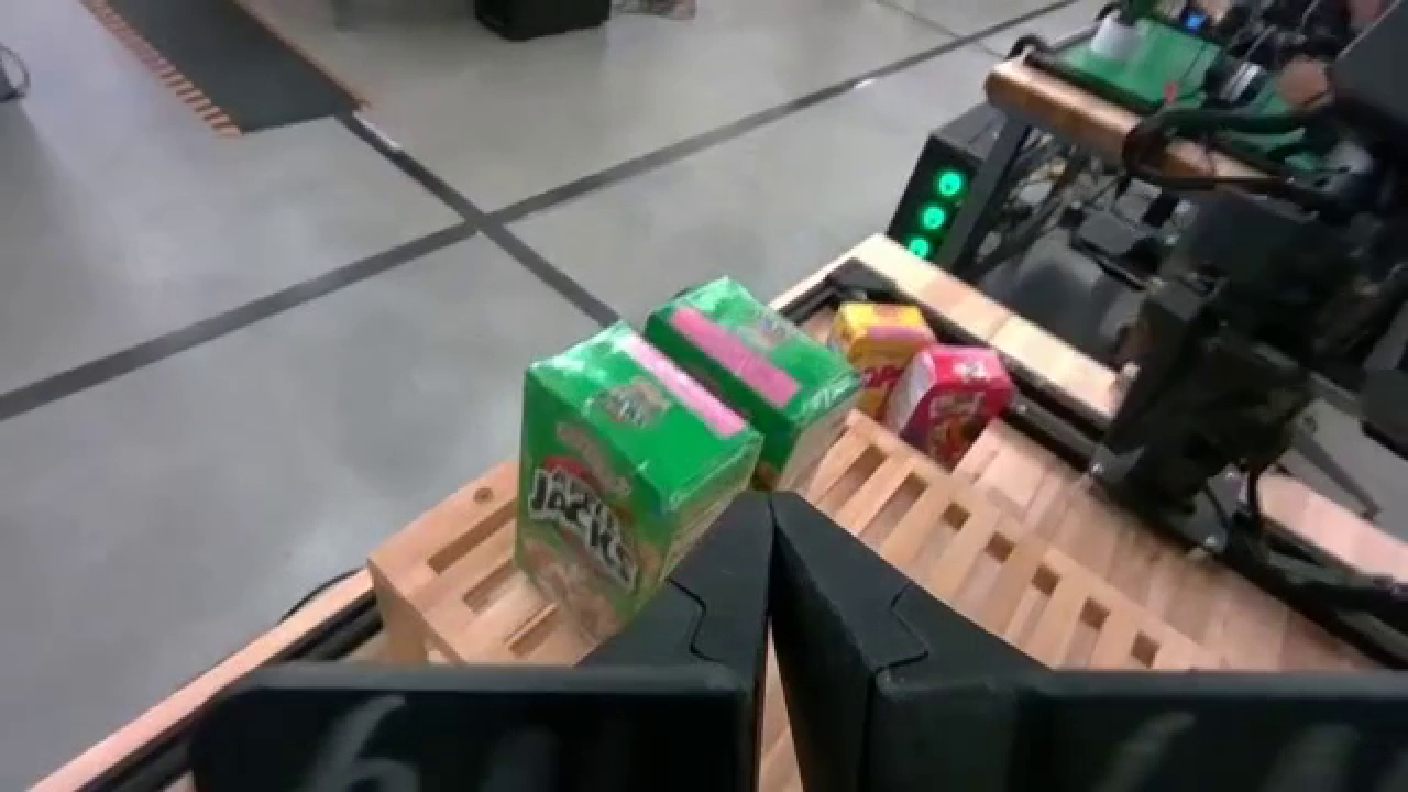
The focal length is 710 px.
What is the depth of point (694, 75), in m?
3.23
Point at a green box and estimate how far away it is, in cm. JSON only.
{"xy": [639, 460], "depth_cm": 21.2}
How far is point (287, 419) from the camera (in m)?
1.57
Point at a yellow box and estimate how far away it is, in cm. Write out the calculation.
Pixel: (883, 333)
Edges: (834, 319), (903, 369)
Span in pixels = sqrt((903 - 834)^2 + (369 - 319)^2) = 85 px
True span: about 7.1 cm
Depth = focal length * true span / span in pixels = 710 * 7.1 / 85 = 59.3 cm
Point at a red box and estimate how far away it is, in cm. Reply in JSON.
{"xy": [951, 397], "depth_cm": 55.8}
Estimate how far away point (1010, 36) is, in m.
4.60
